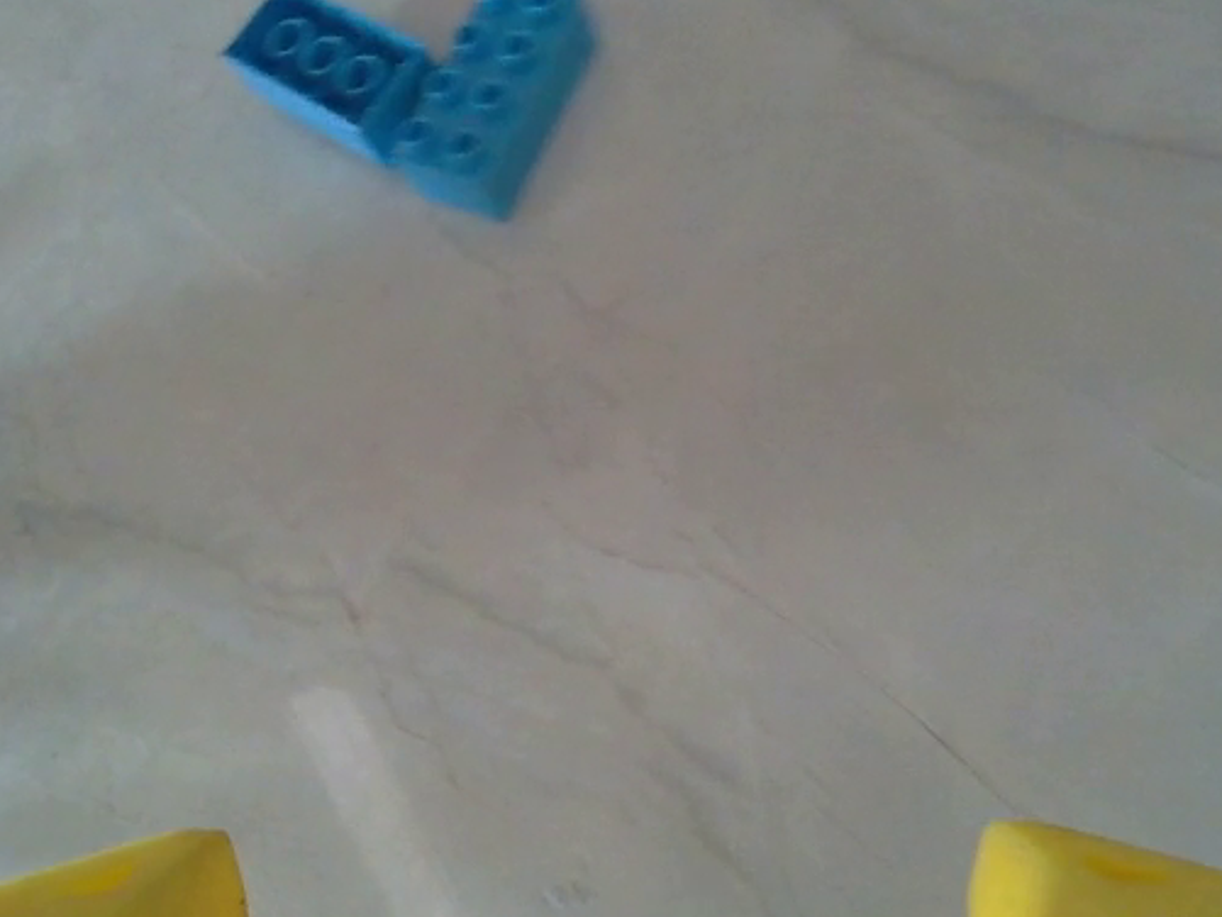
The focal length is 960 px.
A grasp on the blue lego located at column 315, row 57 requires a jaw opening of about 36mm.
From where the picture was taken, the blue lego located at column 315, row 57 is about 284mm away.
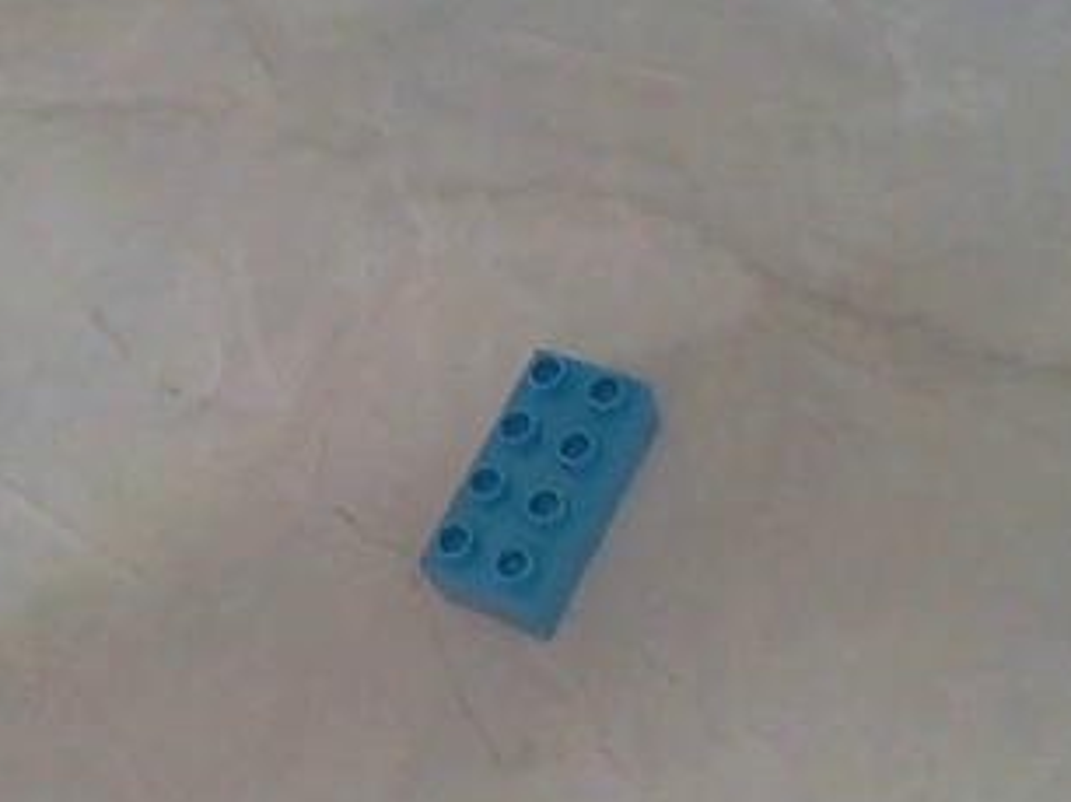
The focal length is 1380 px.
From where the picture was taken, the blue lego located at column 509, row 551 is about 317mm away.
